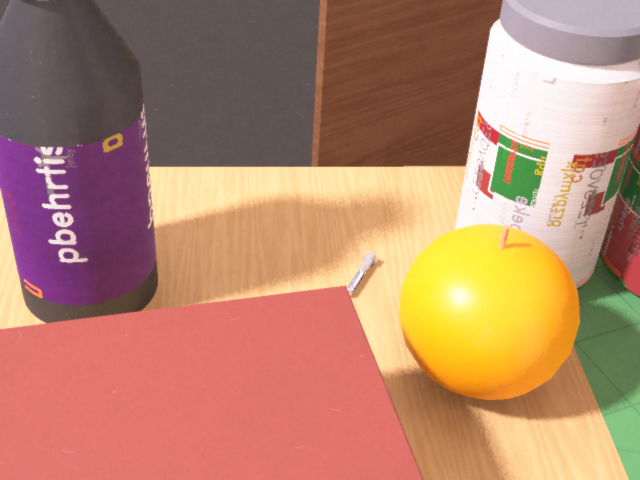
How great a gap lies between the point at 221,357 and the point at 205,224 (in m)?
0.16

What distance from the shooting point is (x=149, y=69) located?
7.308 ft

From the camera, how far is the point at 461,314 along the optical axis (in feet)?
1.10

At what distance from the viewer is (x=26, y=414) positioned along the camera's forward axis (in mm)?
283

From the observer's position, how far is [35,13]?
1.055 ft

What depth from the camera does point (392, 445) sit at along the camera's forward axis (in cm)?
28.1

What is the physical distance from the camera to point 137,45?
2.33 m

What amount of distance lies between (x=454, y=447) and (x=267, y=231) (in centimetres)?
15.6

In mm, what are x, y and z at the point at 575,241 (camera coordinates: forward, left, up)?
(397, -113, -1)

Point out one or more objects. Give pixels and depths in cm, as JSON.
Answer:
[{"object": "bolt", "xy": [362, 271], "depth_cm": 42.9}]

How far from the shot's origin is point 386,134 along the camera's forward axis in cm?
125.2

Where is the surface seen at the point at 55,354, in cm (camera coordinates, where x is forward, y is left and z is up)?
(30.4, 8.9, -3.9)

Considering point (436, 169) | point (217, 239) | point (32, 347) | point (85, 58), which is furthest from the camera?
point (436, 169)

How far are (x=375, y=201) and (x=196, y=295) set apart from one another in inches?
4.66

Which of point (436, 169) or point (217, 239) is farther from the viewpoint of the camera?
point (436, 169)

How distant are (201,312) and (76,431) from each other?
0.212ft

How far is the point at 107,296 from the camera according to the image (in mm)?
388
